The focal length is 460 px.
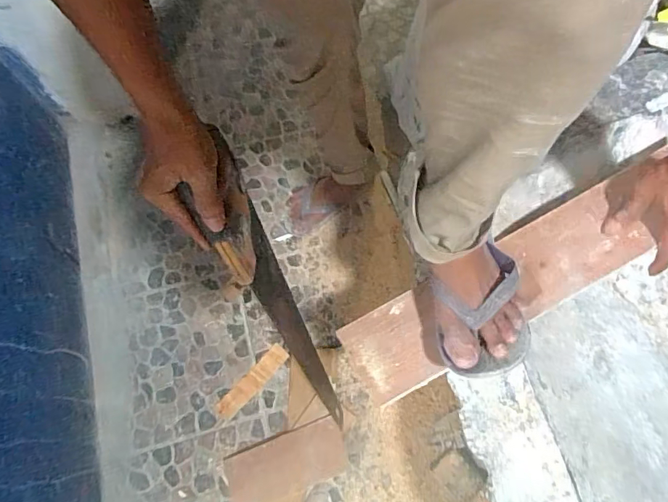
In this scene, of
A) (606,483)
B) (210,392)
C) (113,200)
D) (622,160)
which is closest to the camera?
(606,483)

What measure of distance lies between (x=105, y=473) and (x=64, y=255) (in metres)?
0.446

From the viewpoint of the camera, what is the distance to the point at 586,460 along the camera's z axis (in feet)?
1.695

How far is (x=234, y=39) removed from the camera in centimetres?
131.1

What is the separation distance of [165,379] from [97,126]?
633mm

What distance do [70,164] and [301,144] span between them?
0.539m

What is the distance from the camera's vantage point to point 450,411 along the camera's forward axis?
3.046 feet

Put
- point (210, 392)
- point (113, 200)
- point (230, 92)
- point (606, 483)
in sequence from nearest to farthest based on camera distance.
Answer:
point (606, 483)
point (210, 392)
point (113, 200)
point (230, 92)

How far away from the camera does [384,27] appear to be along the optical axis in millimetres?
1289

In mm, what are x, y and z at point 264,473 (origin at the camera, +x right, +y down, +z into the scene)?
(-131, 425, 906)

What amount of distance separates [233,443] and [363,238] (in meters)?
0.510

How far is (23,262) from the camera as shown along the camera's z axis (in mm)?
888

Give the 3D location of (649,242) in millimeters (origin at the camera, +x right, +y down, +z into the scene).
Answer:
(372, -11, 526)

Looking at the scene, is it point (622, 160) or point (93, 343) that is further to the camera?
point (93, 343)

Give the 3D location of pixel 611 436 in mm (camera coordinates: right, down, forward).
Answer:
(346, 231, 563)

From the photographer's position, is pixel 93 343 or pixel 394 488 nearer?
pixel 394 488

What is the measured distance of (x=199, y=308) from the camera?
1050 millimetres

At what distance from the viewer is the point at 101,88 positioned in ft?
3.529

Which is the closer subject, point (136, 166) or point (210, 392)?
point (210, 392)

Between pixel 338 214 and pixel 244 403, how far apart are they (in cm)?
46.5

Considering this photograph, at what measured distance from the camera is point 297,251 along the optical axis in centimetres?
109.0

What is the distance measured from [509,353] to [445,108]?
256mm

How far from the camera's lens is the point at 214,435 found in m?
0.951
